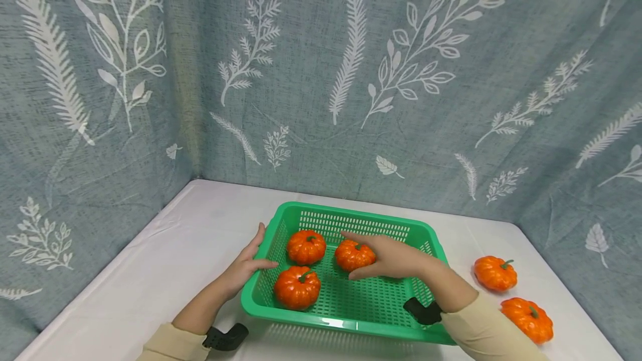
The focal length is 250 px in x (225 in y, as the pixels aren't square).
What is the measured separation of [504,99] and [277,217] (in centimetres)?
56.8

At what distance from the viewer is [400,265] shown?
353 millimetres

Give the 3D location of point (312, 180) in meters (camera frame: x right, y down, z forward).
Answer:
(-0.057, 0.001, 0.711)

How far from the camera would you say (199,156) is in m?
0.692

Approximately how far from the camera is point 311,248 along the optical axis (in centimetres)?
50.7

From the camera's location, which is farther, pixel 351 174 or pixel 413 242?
pixel 351 174

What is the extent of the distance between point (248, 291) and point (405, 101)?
52.1cm

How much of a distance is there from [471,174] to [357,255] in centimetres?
41.0

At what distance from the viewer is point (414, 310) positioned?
0.366 metres

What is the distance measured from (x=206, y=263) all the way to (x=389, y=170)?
0.506 m

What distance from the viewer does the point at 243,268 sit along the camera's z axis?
0.385 meters

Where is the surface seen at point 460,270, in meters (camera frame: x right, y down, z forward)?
(0.307, 0.241, 0.592)

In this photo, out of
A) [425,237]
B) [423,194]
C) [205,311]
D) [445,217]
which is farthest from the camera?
[445,217]

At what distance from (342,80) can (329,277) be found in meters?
0.462

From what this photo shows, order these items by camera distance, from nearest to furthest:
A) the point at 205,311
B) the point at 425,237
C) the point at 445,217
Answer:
the point at 205,311, the point at 425,237, the point at 445,217

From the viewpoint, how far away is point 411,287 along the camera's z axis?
0.522 meters

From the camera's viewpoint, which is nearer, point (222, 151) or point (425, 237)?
point (425, 237)

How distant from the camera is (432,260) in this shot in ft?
1.134

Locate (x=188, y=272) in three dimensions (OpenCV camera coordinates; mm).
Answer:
(-288, 206, 497)

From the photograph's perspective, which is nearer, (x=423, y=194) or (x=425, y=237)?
(x=425, y=237)

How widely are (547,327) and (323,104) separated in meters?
0.646

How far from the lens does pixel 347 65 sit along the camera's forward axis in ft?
1.674

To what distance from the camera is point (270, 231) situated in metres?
0.475
